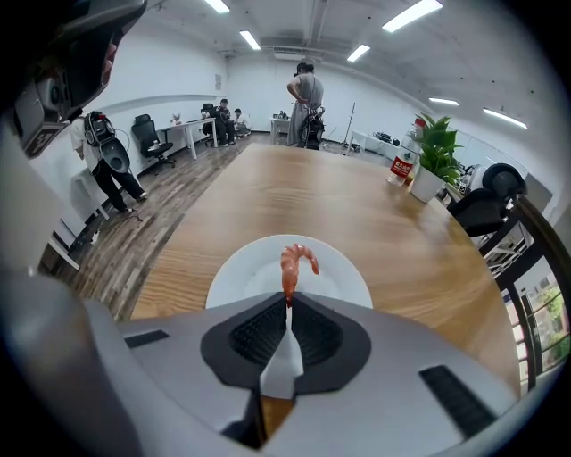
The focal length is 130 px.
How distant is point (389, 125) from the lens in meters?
3.831

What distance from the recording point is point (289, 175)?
12.77 inches

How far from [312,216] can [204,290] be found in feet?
0.609

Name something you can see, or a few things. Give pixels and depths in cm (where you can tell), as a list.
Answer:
- long wooden table (339, 206): 25.4 cm
- bottle (409, 159)
- orange-pink shrimp (292, 265)
- round white plate (240, 277)
- potted plant (434, 161)

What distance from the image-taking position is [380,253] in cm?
18.3

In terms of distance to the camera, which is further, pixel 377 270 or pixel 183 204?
pixel 183 204

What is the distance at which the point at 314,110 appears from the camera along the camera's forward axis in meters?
1.532

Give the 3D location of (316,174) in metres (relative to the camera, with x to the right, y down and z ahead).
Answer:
(0.074, -0.143, 0.349)

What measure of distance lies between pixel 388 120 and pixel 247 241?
6.764m

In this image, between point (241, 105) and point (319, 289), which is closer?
point (319, 289)

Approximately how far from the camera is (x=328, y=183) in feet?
1.051

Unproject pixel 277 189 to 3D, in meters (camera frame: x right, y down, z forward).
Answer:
(-0.023, -0.078, 0.272)

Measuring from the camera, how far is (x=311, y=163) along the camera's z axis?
406mm

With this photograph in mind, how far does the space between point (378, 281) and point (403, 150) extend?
454 millimetres

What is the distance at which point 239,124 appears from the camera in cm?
400.8

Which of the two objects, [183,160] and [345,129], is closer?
[183,160]

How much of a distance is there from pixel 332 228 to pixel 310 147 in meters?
2.041

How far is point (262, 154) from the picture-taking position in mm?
421
